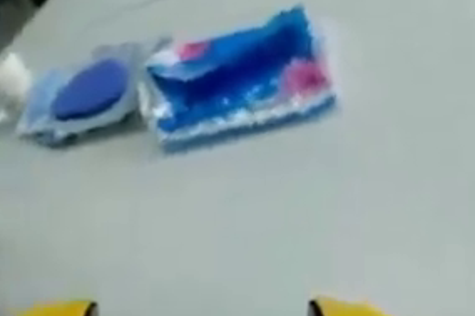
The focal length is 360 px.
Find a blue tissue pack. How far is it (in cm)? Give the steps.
Position in the image: (253, 79)
Opposite edges: (144, 108), (324, 56)
Size in the image = √((324 - 144)² + (108 - 56)²) = 187 px
Physical size ≈ 13.3 cm
Depth = focal length × physical size / size in the image = 360 × 13.3 / 187 = 25.6 cm
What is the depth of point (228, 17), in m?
0.329
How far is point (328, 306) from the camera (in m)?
0.087
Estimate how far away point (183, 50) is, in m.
0.302
